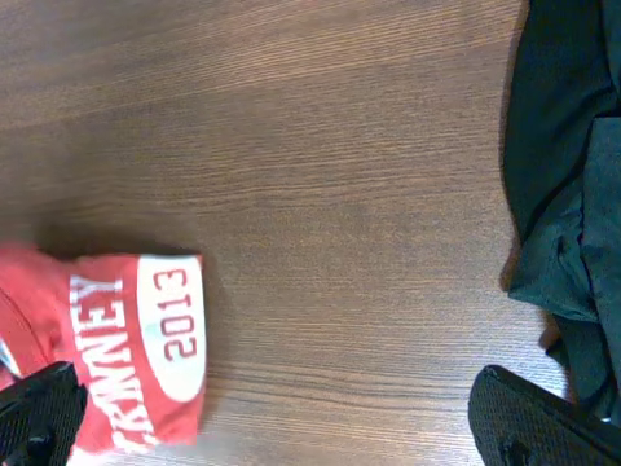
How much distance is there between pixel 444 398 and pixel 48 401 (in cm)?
31.5

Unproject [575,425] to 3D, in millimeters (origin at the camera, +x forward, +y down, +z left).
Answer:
(69, 30, -41)

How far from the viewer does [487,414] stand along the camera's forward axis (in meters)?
0.093

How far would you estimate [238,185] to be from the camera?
0.362 metres

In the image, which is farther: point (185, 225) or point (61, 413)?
point (185, 225)

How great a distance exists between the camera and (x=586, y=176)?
29.1cm

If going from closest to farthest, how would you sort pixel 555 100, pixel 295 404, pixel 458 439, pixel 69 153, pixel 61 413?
1. pixel 61 413
2. pixel 555 100
3. pixel 458 439
4. pixel 295 404
5. pixel 69 153

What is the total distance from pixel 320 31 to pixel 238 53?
0.234 feet

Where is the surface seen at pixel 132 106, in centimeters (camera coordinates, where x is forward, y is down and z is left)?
(38.0, -11.8, 16.7)

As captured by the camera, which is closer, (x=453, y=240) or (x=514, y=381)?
(x=514, y=381)

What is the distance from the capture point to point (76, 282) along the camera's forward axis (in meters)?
0.342

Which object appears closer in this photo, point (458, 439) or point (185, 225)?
point (458, 439)

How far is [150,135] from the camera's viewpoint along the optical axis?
37.7cm

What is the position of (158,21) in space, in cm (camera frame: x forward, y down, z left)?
(36.9, -19.2, 13.8)

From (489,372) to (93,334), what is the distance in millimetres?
334

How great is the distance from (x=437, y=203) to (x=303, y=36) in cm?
17.2

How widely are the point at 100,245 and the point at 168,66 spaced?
0.599 feet

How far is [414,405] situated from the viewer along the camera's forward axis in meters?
0.341

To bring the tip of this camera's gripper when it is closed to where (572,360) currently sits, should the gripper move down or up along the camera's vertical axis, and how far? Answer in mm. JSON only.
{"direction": "down", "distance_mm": 52}

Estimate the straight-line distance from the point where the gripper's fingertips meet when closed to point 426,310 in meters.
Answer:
0.260

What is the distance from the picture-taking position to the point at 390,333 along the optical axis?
341 millimetres

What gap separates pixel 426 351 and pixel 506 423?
0.261 metres

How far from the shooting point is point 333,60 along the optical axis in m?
0.338

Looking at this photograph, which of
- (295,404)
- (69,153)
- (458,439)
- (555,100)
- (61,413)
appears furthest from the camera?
(69,153)

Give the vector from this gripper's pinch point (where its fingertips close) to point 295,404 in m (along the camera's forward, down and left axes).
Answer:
(0.268, 0.113, 0.005)

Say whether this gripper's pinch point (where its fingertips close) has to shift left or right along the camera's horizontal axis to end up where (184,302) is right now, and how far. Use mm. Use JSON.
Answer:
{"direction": "left", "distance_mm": 100}

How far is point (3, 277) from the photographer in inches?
13.11
